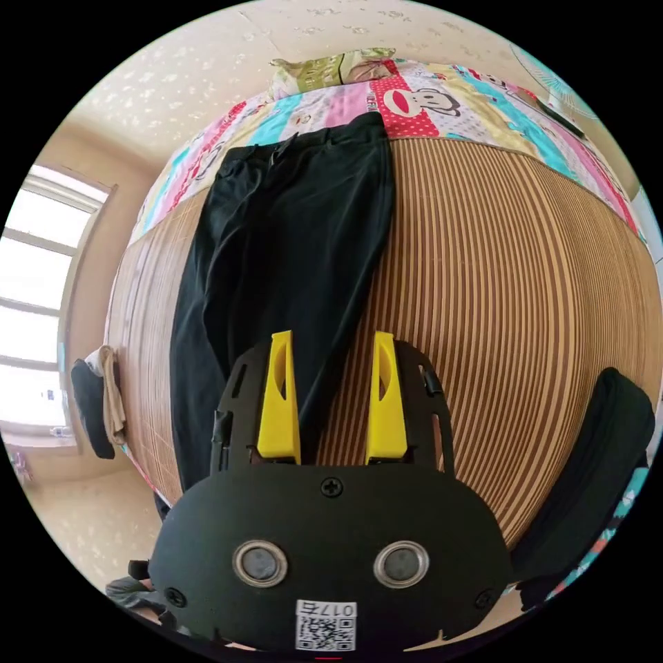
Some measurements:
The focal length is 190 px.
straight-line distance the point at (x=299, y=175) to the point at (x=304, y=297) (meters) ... 0.245
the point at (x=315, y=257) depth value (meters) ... 0.232
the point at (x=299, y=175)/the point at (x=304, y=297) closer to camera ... point at (x=304, y=297)
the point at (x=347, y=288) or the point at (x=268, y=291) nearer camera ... point at (x=347, y=288)
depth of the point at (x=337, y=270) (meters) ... 0.219
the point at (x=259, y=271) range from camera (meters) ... 0.259
